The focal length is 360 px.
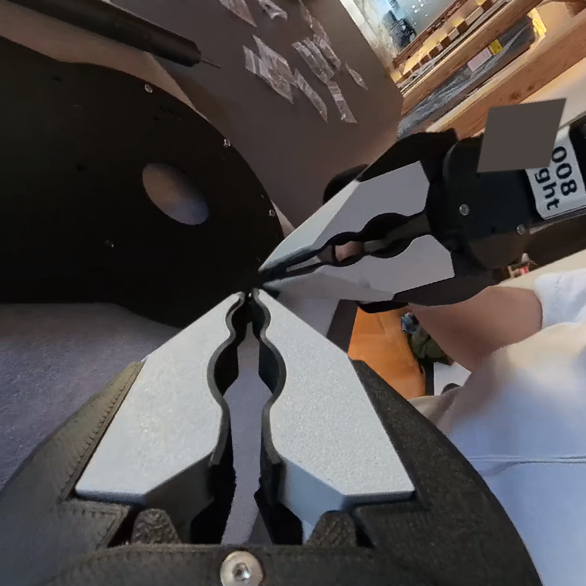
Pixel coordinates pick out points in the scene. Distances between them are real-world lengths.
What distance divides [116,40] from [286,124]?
0.594 ft

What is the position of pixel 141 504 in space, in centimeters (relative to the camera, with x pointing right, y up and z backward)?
(-2.7, -3.8, -5.7)

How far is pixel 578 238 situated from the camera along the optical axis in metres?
4.834

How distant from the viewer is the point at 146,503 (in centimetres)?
5.7

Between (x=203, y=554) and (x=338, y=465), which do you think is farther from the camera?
(x=338, y=465)

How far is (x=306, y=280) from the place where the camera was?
0.551 ft

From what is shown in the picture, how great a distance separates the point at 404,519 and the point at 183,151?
21.3 centimetres

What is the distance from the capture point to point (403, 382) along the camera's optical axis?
2682 mm

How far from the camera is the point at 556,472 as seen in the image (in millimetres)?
203

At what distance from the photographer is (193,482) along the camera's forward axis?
63mm

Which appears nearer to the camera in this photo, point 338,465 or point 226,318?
point 338,465

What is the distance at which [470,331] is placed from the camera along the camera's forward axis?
13.52 inches

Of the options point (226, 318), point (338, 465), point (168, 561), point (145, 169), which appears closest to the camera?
point (168, 561)

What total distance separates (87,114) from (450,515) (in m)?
0.211

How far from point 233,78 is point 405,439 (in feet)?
1.141

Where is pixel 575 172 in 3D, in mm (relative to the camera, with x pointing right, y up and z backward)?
(131, 55, -192)

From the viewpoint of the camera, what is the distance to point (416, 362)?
3011 millimetres

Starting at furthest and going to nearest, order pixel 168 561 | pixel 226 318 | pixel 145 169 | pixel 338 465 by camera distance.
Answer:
pixel 145 169 > pixel 226 318 > pixel 338 465 > pixel 168 561

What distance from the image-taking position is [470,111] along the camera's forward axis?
2.644 meters

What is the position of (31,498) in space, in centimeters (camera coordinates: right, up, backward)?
(-4.7, -3.7, -5.5)

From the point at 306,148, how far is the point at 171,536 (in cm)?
38.2

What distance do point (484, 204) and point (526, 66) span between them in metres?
2.890
